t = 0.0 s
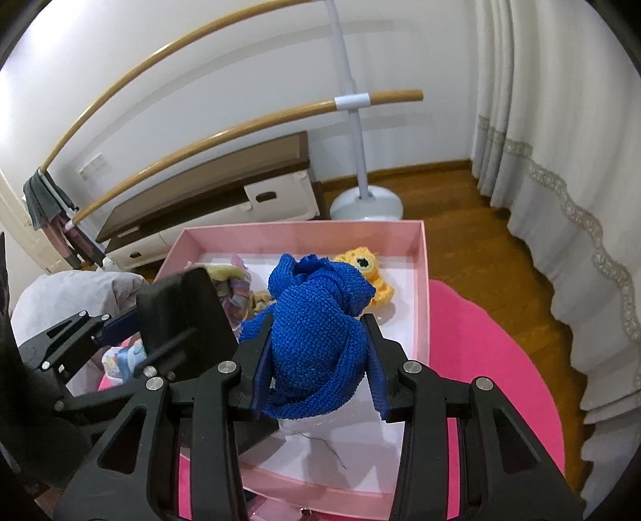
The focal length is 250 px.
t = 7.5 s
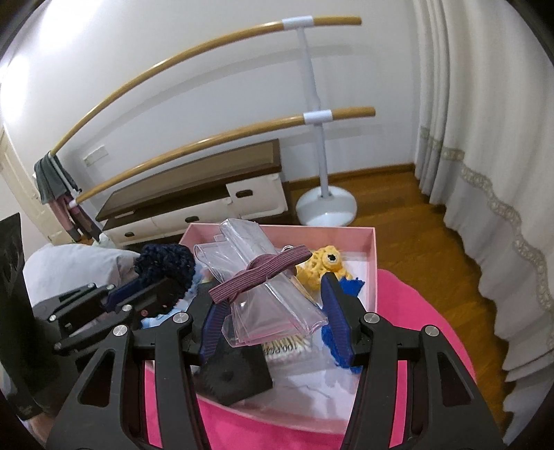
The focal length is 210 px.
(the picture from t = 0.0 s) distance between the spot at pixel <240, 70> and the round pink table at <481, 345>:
121.0 centimeters
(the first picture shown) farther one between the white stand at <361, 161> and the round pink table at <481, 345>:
the white stand
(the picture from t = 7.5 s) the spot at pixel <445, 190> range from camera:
93.1 centimeters
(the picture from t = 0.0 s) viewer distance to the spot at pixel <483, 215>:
107.0 centimeters
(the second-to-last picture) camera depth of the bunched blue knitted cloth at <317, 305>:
9.5 centimeters
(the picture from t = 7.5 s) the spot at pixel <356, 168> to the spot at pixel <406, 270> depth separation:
47.7 centimeters
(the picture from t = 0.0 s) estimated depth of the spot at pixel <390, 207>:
114.7 centimeters
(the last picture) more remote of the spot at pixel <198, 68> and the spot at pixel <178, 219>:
the spot at pixel <178, 219>
